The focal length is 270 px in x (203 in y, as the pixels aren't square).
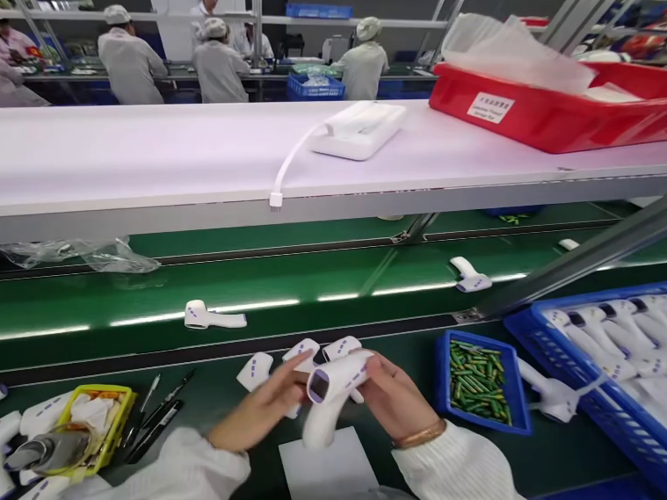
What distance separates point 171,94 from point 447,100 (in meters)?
4.67

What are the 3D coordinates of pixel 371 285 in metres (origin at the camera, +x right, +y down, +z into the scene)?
(0.154, 0.208, 1.262)

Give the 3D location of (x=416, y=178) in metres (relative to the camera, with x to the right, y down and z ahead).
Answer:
(0.074, -0.088, 0.284)

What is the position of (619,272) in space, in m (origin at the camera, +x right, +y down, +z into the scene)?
(1.520, 0.174, 1.844)

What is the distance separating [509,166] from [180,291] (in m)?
1.23

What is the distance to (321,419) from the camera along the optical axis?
28.9 cm

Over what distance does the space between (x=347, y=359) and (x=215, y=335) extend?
16.11 inches

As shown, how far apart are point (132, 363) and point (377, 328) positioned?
1.817 ft

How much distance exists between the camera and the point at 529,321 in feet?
2.32

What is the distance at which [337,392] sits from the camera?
284 mm

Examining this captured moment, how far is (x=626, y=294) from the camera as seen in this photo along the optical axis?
2.865 ft

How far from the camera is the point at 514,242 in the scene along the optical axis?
4.578ft

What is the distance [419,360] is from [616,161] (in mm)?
579

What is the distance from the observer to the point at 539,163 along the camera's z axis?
13.28 inches

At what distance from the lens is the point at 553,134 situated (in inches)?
13.96

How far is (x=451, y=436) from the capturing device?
0.28 metres

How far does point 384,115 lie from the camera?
12.45 inches
